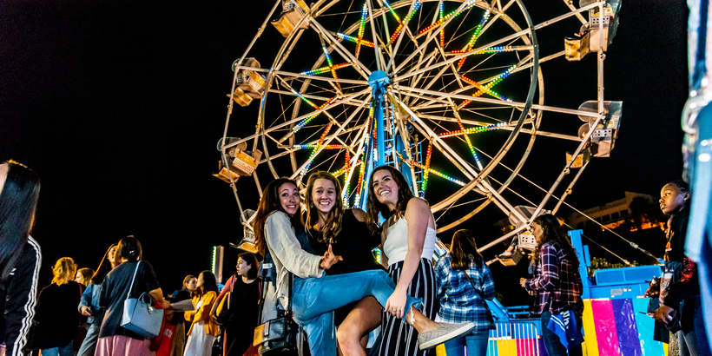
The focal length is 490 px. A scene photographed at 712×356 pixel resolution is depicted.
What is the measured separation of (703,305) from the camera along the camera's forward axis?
1.15 metres

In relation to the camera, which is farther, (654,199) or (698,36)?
(654,199)

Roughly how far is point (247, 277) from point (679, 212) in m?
3.74

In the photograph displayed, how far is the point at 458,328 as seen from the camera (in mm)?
2695

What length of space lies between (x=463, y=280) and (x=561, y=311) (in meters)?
0.85

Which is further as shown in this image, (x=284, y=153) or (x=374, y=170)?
(x=284, y=153)

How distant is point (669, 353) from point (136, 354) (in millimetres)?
4434

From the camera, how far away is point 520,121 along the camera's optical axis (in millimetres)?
7910

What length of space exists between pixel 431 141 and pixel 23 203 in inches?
355

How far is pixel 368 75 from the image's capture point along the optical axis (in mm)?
9828

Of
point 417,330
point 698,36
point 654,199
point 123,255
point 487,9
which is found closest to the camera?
point 698,36

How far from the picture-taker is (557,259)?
4336mm

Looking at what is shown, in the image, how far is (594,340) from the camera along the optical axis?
18.1 feet

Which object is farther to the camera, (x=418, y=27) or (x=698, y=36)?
(x=418, y=27)

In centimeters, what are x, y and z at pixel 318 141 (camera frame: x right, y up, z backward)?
(-84, 82, -1100)

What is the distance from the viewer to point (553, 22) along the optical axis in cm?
875

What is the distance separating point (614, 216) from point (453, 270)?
51235mm

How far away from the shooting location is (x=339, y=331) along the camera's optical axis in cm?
292

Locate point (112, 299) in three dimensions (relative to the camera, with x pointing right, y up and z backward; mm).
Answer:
(-2256, -1122, -4574)

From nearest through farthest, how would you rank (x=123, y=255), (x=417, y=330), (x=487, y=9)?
(x=417, y=330)
(x=123, y=255)
(x=487, y=9)

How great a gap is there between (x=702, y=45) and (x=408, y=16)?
9328 mm

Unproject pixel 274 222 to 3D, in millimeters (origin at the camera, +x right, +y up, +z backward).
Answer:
(-527, -290, -3203)

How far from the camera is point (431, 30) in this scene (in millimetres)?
10344
